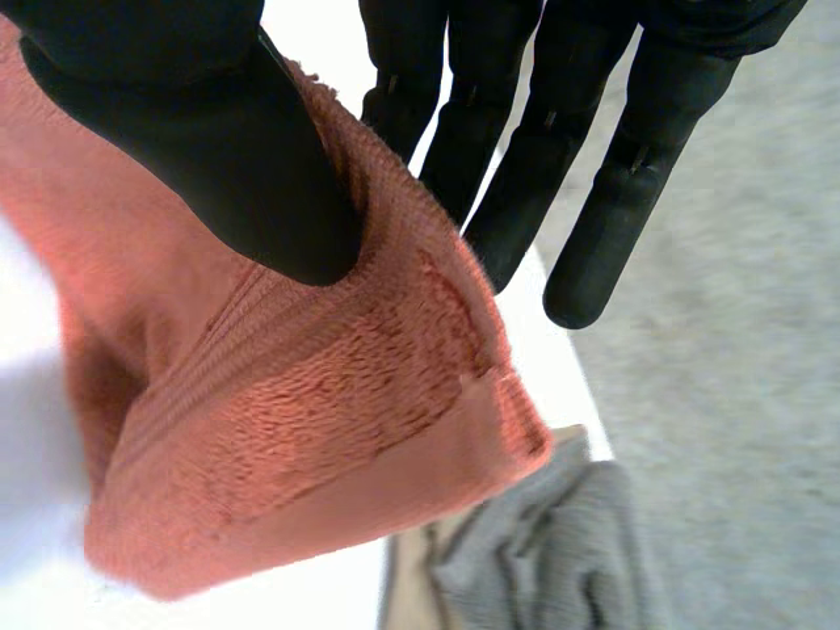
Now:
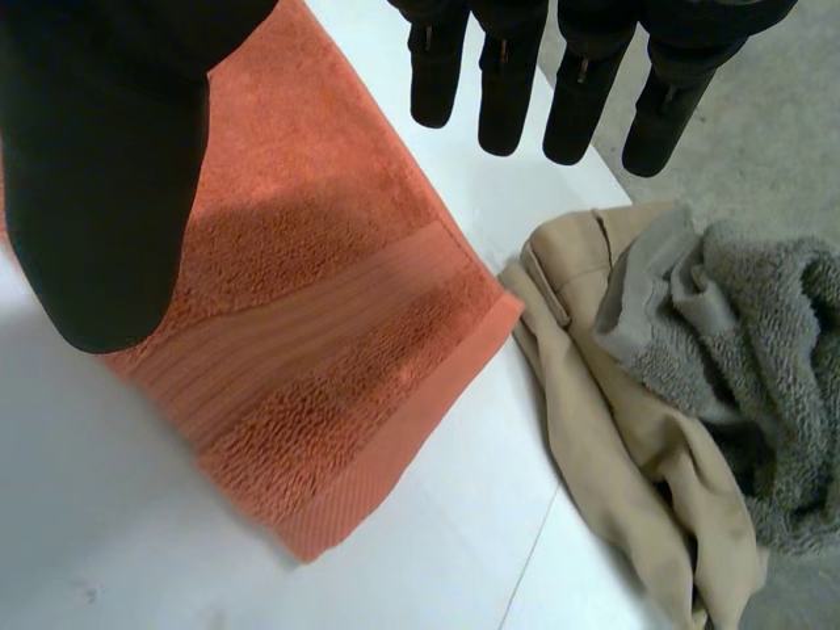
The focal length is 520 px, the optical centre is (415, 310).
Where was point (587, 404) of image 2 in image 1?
[422, 608]
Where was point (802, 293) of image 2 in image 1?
[581, 589]
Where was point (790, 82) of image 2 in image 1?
[733, 332]
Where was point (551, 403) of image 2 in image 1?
[393, 599]
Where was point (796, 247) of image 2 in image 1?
[585, 553]
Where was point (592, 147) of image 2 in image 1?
[562, 327]
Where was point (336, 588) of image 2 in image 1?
out of view
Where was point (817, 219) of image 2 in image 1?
[735, 454]
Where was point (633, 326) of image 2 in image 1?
[459, 567]
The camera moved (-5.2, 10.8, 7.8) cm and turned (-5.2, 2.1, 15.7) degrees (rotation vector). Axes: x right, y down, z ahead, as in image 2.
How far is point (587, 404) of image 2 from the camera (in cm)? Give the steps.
Same point in image 1: (422, 608)
Lens distortion: small
With the camera's turn undone = (422, 608) rotated by (5.2, -2.1, -15.7) degrees = (474, 538)
Disparity in y = 538 - 404 = 134 px
Pixels from centre = 538 - 310 = 228 px
Depth = (focal length · move down - pixels from centre · move ahead) / disparity = (520 · 10.8 - 228 · 7.8) / 134 = (5616 - 1778.4) / 134 = 3837.6 / 134 = 28.6 cm
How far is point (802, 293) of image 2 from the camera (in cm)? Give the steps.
Same point in image 1: (581, 589)
Lens distortion: small
With the camera's turn undone = (581, 589) rotated by (5.2, -2.1, -15.7) degrees = (614, 479)
Disparity in x = 614 - 802 = -188 px
Pixels from centre = 614 - 415 = 199 px
Depth = (focal length · move right - pixels from centre · move ahead) / disparity = (520 · (-5.2) - 199 · 7.8) / (-188) = (-2704 - 1552.2) / (-188) = -4256.2 / (-188) = 22.6 cm
